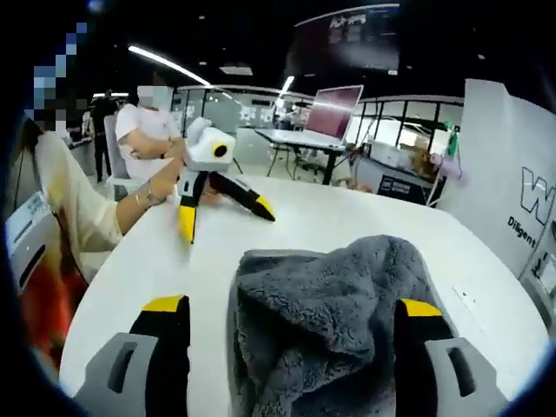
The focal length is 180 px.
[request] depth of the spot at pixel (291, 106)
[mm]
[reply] about 4829 mm
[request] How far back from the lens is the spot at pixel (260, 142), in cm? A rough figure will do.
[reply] about 327 cm
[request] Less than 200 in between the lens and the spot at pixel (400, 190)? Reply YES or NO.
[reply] YES
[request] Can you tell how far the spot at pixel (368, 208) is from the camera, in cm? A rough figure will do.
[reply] about 49 cm
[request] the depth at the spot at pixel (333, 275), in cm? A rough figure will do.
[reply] about 13 cm
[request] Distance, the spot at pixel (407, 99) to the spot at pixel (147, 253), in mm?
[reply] about 4951 mm
